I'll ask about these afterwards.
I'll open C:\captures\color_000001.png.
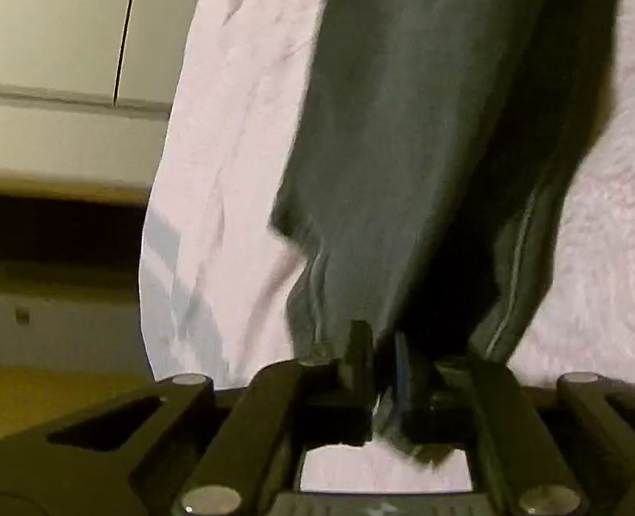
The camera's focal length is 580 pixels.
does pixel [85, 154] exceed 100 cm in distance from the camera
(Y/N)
Y
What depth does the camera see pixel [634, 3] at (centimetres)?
About 12.0 cm
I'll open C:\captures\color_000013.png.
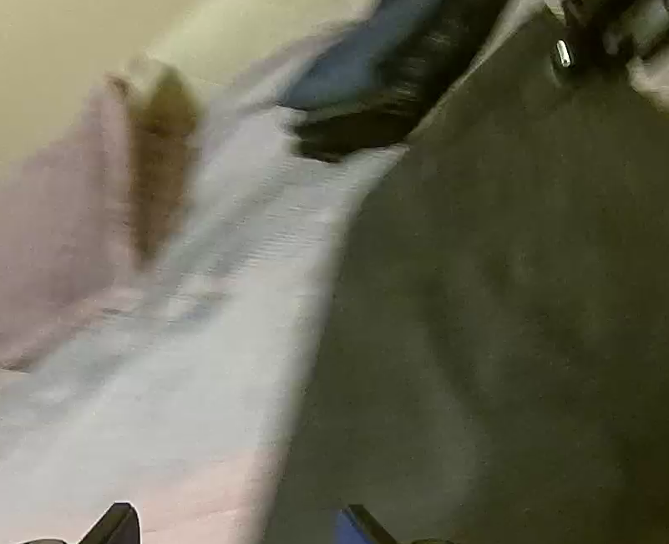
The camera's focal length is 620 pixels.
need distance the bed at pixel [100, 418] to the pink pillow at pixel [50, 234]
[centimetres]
About 40.1 cm
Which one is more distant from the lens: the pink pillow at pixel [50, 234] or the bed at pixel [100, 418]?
The pink pillow
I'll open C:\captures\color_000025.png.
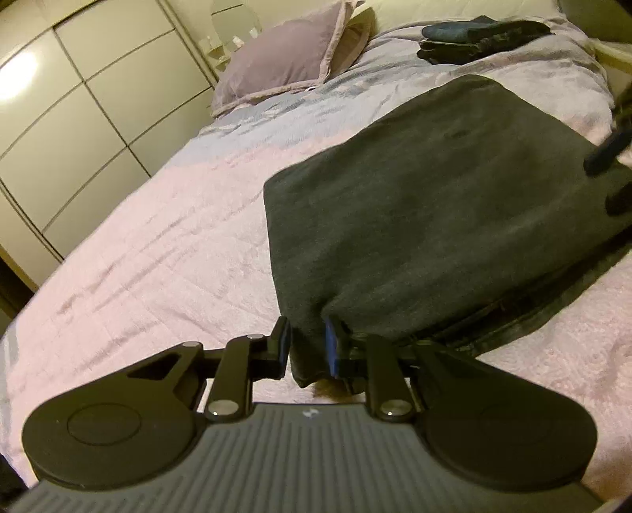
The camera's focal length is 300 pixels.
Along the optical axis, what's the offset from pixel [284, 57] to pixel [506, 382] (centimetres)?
About -82.6 cm
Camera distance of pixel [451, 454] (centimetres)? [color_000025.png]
About 4.3 cm
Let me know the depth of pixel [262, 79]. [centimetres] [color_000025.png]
About 96.3 cm
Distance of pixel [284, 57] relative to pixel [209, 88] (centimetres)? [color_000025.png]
About 147.4 cm
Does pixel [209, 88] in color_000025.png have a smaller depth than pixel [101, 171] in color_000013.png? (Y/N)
N
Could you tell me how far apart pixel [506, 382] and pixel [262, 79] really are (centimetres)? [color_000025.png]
About 116.6 cm
